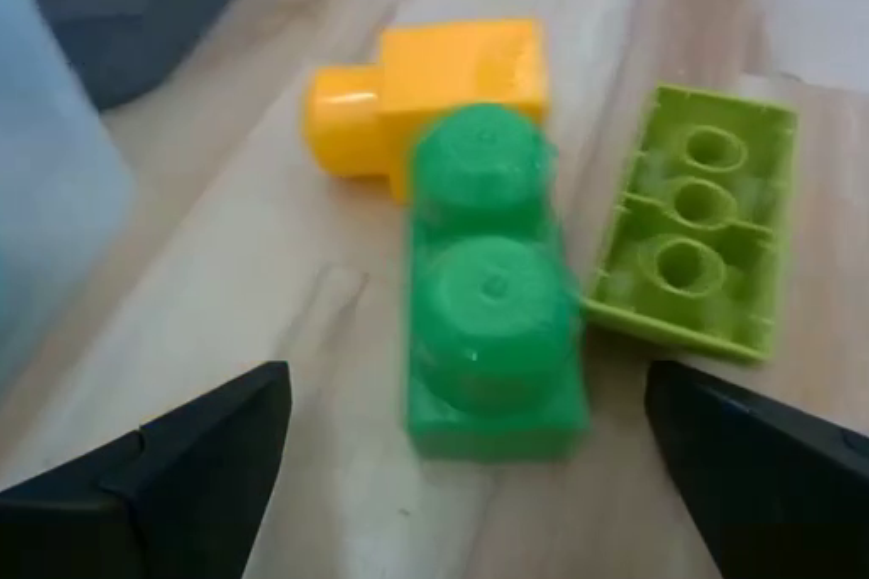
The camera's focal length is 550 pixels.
the green brick at pixel (x=492, y=312) up/down from approach axis (gripper frame): 1 inch up.
lateral correction for the upturned lime brick at pixel (x=695, y=220): Right.
the yellow brick at pixel (x=432, y=87) in-plane end effector correction: 0 inches left / 2 inches up.
Up or down in image to aim the fingers at the upturned lime brick at pixel (x=695, y=220): Up.
